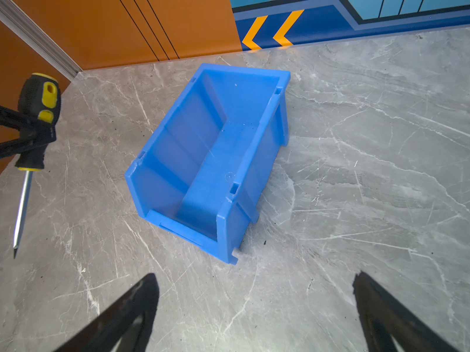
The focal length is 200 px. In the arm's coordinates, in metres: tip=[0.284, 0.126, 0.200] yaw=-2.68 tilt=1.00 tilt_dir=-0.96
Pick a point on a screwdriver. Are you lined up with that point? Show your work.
Screwdriver: at (40, 96)
Going straight down, the gripper lands at: (288, 286)
Offset right in the image ≈ -0.190 m
Offset up in the image ≈ 0.139 m
Image right, in the arm's axes = (cos(yaw), sin(yaw)) = (cos(-2.68), sin(-2.68)) = (-0.895, -0.445)
Image up, in the arm's axes = (-sin(yaw), cos(yaw)) = (0.445, -0.895)
Move = offset right * image right + offset up * image up = -0.190 * (-0.895, -0.445) + 0.139 * (0.445, -0.895) = (0.232, -0.040) m
Goal = tip + move = (0.284, 0.126) + (0.232, -0.040) = (0.516, 0.086) m
Distance to move = sqrt(0.232^2 + (-0.040)^2) = 0.235 m
Lined up (within 0.02 m)? 0.235 >= 0.02, so no
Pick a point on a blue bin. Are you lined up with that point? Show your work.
Blue bin: at (198, 172)
Going straight down, the gripper lands at: (288, 286)
Offset right in the image ≈ -0.148 m
Offset up in the image ≈ 0.173 m
Image right, in the arm's axes = (cos(yaw), sin(yaw)) = (cos(-2.68), sin(-2.68)) = (-0.895, -0.445)
Image up, in the arm's axes = (-sin(yaw), cos(yaw)) = (0.445, -0.895)
Move = offset right * image right + offset up * image up = -0.148 * (-0.895, -0.445) + 0.173 * (0.445, -0.895) = (0.209, -0.089) m
Goal = tip + move = (0.284, 0.126) + (0.209, -0.089) = (0.493, 0.037) m
Distance to move = sqrt(0.209^2 + (-0.089)^2) = 0.227 m
Lined up (within 0.02 m)? 0.227 >= 0.02, so no
